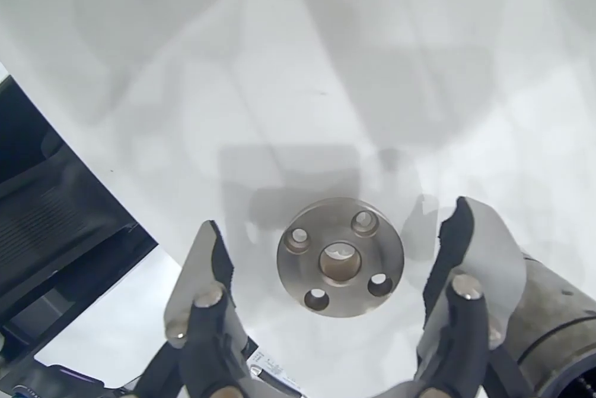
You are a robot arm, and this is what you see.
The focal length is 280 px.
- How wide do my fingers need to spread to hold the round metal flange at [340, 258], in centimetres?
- 5 cm
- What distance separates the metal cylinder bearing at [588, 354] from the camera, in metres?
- 0.08 m
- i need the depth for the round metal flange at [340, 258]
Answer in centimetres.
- 12 cm
